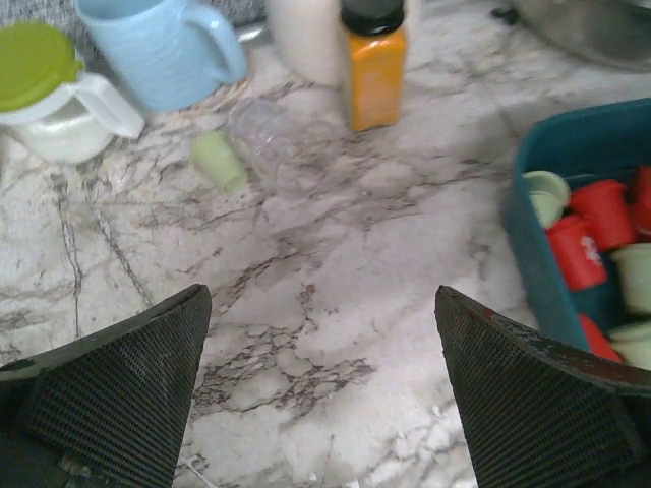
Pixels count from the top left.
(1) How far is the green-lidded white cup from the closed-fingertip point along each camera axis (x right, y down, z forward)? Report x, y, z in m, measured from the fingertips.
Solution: [-0.192, -0.128, 0.131]
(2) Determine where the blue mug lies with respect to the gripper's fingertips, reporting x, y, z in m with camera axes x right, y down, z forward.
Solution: [-0.117, -0.169, 0.150]
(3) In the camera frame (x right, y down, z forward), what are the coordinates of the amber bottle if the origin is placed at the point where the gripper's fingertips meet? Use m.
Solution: [0.041, -0.142, 0.120]
